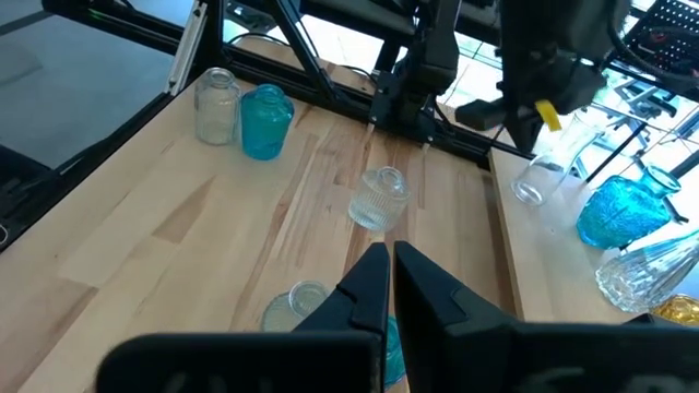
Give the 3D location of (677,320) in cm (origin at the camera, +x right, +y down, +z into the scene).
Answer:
(33.4, 12.9, 36.5)

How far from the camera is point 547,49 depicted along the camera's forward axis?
0.351 m

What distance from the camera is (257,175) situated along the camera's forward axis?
48.6 cm

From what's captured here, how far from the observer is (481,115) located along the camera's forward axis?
1.345 ft

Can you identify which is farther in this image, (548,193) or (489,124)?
(548,193)

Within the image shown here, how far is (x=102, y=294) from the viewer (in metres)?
0.326

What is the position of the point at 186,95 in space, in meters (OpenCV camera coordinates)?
(-0.271, -0.162, 0.557)

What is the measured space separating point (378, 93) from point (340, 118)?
4.09 inches

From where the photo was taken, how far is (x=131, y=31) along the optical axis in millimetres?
612

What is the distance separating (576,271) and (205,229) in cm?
48.0

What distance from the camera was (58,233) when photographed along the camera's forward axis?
35.2cm

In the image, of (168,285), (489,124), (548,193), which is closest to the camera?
(168,285)

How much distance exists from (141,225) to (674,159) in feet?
13.280

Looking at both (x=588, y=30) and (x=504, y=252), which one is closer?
(x=588, y=30)

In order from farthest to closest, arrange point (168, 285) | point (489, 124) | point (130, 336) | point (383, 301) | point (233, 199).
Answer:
point (233, 199) → point (489, 124) → point (168, 285) → point (130, 336) → point (383, 301)

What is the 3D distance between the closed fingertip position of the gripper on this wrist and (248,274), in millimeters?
309

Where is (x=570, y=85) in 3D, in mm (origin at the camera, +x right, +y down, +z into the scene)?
(223, -117, 366)

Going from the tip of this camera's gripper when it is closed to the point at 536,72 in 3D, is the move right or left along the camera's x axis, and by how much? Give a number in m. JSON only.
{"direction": "right", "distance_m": 0.182}

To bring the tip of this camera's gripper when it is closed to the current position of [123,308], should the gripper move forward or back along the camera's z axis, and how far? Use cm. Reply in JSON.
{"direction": "forward", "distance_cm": 21.4}

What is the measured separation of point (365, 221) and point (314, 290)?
0.231 meters

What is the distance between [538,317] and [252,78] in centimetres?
57.6

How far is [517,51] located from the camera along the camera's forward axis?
381 millimetres

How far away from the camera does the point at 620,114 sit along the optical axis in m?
3.141

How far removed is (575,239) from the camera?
0.525 m

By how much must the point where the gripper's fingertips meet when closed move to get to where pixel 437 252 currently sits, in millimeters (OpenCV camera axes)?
(100, 58, 379)

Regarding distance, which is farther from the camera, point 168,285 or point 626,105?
point 626,105

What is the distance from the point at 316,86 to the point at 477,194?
341mm
